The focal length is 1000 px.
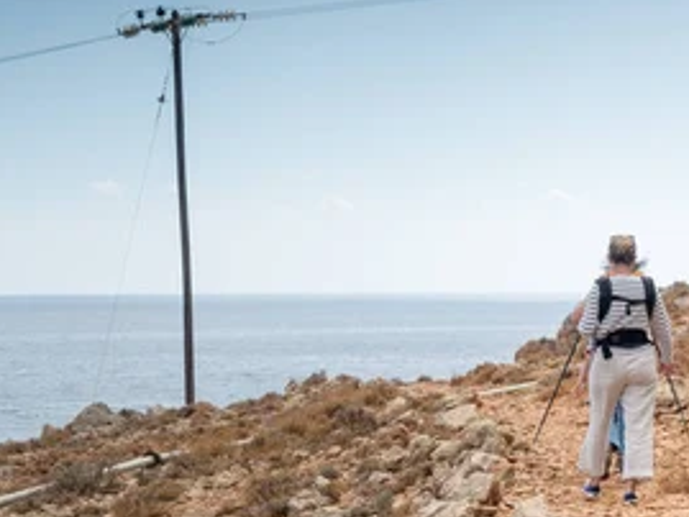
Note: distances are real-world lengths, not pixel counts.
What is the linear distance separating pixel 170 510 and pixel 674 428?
27.7 ft

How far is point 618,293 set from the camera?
11.0 meters

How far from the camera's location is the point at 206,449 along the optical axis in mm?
21146

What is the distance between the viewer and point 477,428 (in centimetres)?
1518

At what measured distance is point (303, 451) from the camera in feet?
63.6

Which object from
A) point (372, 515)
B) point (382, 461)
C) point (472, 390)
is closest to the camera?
point (372, 515)

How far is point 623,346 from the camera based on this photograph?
11.2 metres

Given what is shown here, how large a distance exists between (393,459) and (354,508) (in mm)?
3333

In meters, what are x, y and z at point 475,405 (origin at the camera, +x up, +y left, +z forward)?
(-2.84, -2.50, 19.22)

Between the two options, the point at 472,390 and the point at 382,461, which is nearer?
the point at 382,461

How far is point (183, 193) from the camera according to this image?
1222 inches

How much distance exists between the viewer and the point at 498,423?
16.4 m

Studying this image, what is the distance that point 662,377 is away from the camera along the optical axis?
17.4 m

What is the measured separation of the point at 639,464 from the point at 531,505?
4.89 ft

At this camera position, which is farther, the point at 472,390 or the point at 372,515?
the point at 472,390

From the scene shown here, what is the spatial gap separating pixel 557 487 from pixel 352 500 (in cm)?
350

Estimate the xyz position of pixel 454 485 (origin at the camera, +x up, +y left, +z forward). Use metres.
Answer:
(-2.87, -1.39, 12.62)

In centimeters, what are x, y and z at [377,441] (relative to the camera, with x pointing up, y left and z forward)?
(-337, -60, 1827)

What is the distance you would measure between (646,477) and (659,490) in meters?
0.73

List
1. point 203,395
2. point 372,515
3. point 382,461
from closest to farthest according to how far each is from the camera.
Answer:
point 372,515 → point 382,461 → point 203,395

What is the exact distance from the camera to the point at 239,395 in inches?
2834

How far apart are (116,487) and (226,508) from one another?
412 centimetres
